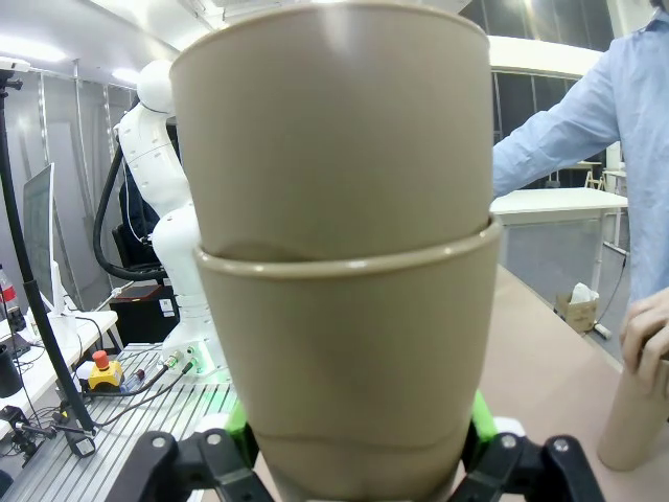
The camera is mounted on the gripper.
Q: Find the distance between the surface at (104, 84) and the surface at (463, 104). In centimetres, please. Leave out the unit.
A: 535.0
Q: Find the distance between the surface at (87, 214) and the surface at (42, 286). In centimetres, please. Leave out the unit.
A: 359.9
Q: Tell me the distance between the surface at (270, 447) and the surface at (217, 274). In centimetres, please. Leave out the unit.
A: 5.1
